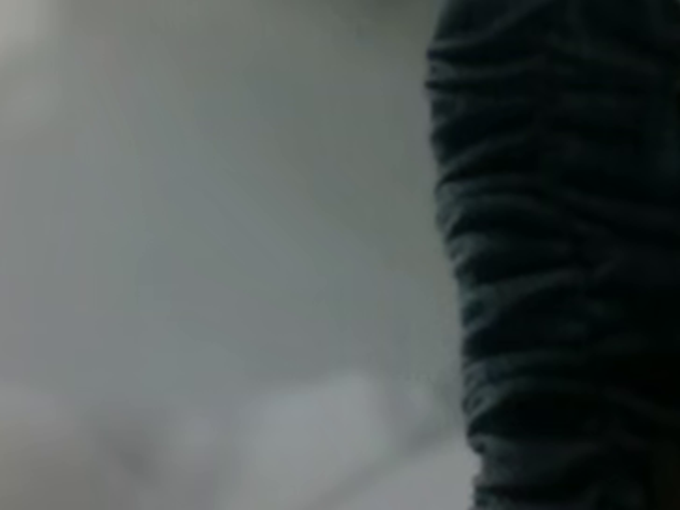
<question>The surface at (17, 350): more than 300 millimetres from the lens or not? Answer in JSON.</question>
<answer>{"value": false}</answer>
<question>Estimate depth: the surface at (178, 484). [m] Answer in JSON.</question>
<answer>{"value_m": 0.243}</answer>
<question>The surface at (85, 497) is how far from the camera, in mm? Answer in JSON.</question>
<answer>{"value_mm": 239}</answer>
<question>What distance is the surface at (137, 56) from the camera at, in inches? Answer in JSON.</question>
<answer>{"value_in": 8.2}</answer>
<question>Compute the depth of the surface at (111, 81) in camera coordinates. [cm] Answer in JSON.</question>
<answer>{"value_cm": 20.8}</answer>
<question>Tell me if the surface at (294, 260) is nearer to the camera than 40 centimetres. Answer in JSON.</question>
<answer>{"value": true}</answer>
